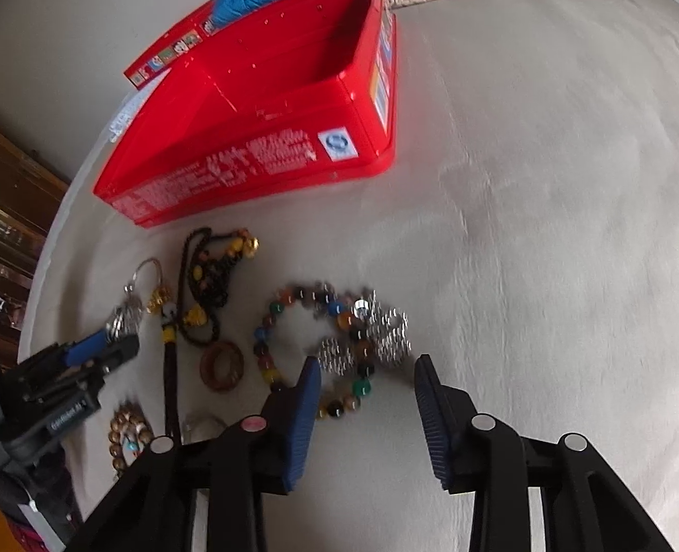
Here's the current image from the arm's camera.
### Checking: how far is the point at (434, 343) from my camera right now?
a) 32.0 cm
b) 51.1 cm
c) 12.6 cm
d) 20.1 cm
c

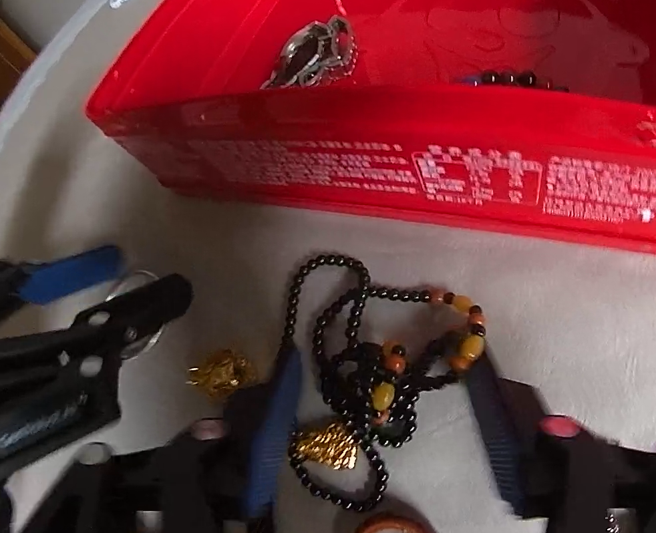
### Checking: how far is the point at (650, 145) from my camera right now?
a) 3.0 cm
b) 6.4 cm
b

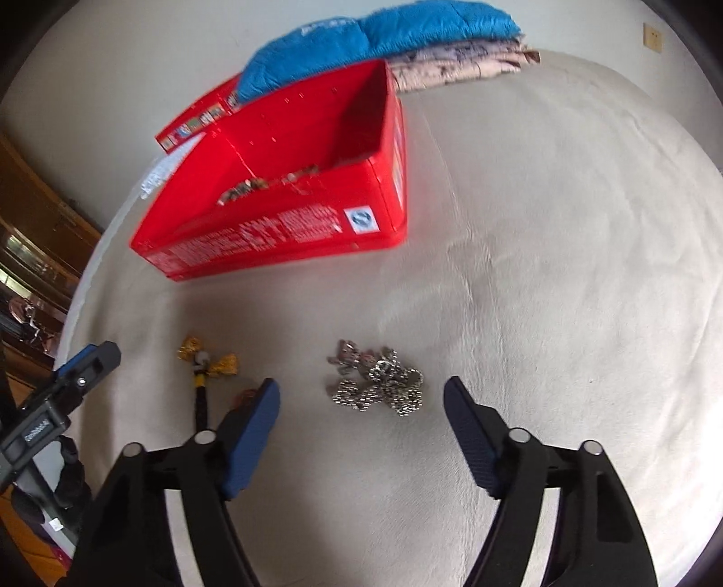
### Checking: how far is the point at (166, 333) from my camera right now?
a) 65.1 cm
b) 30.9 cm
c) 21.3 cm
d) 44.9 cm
c

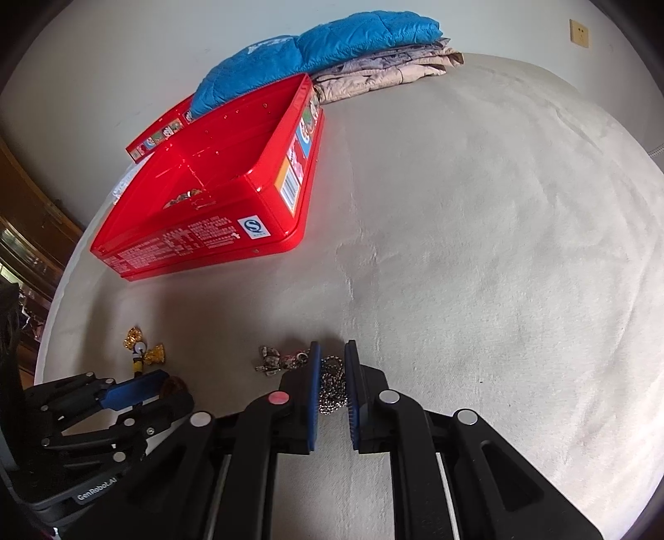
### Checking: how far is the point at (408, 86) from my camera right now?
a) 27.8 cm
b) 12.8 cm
a

